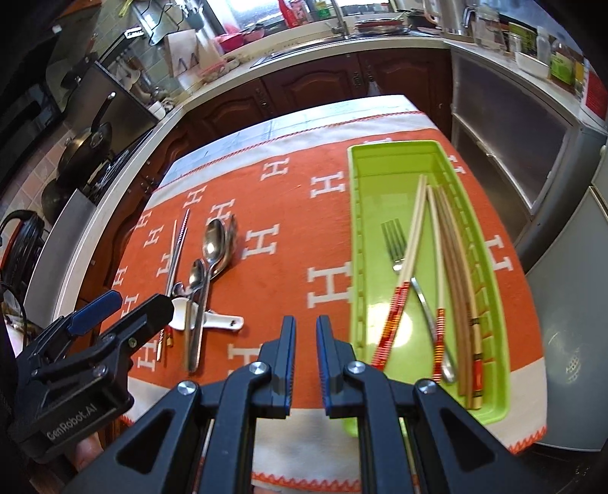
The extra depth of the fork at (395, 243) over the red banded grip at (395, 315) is 2in.
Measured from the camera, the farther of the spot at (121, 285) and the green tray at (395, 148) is the spot at (121, 285).
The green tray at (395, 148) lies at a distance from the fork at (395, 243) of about 5in.
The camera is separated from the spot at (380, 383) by 3in.
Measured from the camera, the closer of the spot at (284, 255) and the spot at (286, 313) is the spot at (286, 313).
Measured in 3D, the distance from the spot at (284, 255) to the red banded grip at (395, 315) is 6in.
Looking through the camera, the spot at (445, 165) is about 8in away.
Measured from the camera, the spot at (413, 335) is 7in away.
